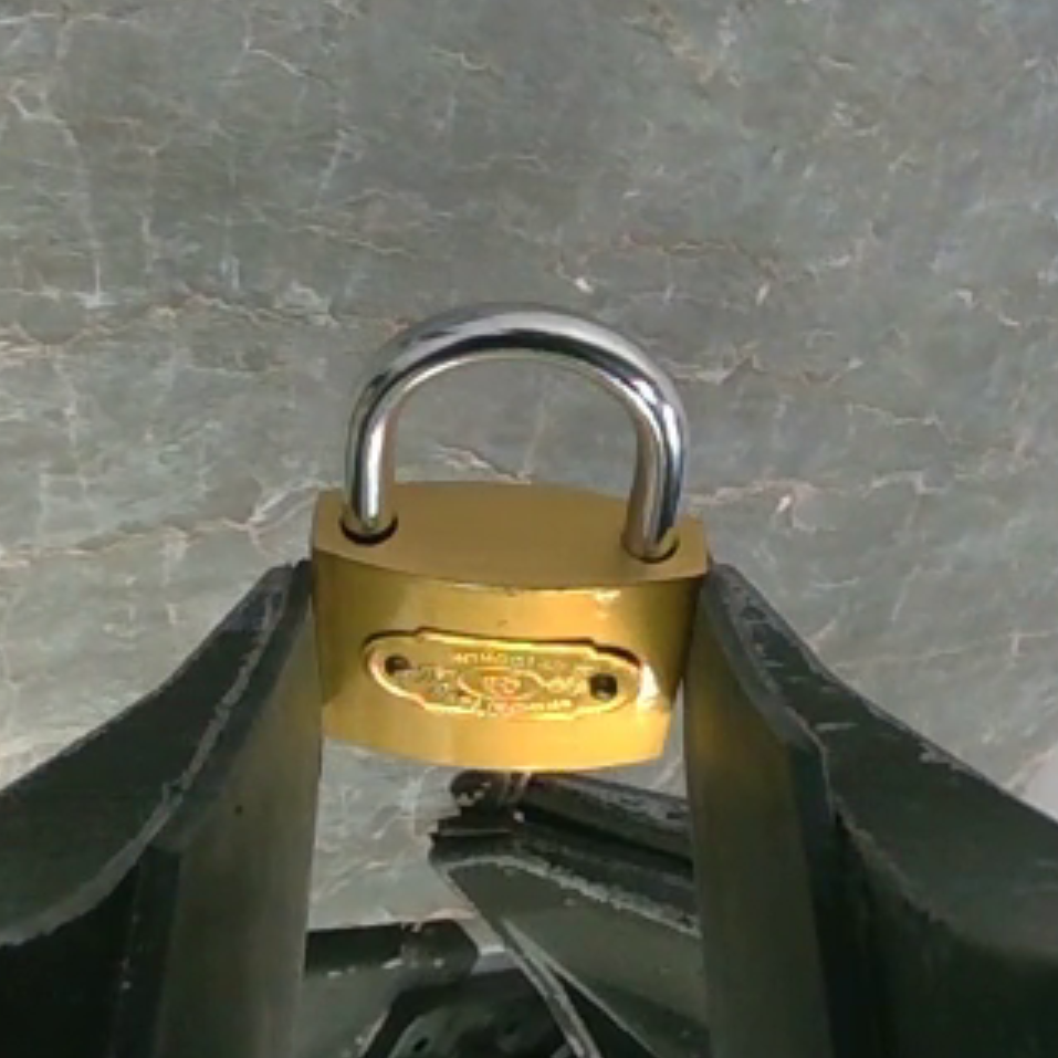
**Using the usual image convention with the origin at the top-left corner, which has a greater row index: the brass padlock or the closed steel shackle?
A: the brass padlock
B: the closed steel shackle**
A

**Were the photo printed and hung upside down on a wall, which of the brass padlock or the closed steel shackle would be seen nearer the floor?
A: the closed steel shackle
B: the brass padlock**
A

